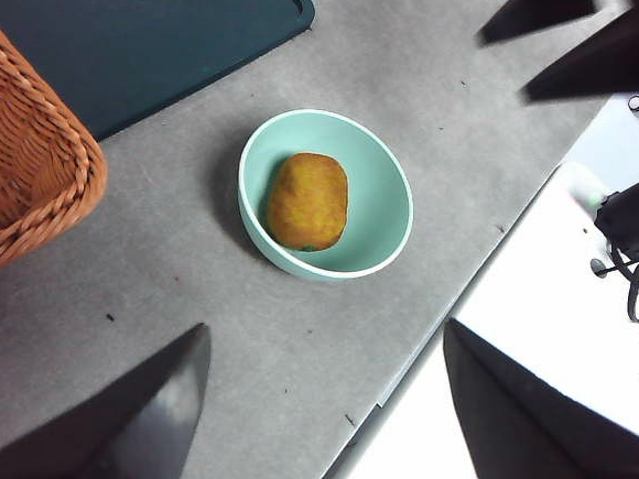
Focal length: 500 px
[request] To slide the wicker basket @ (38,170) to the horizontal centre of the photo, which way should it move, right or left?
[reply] right
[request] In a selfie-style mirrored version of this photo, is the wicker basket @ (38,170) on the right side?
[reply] yes
